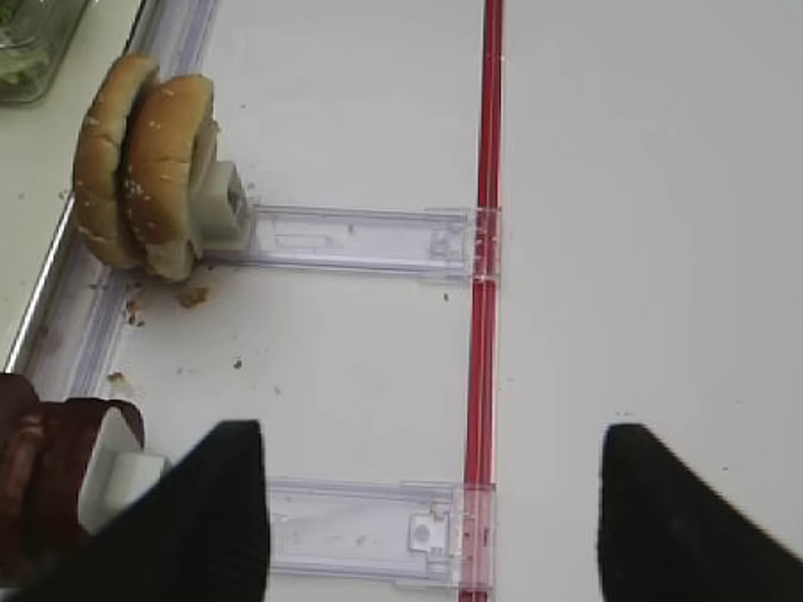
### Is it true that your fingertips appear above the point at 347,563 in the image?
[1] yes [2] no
[1]

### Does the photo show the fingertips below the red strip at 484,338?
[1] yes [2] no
[1]

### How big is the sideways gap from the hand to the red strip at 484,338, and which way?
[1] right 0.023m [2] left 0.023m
[1]

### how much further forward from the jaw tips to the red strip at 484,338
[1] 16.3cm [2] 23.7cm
[2]

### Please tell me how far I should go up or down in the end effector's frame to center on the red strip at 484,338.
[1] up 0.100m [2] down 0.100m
[2]

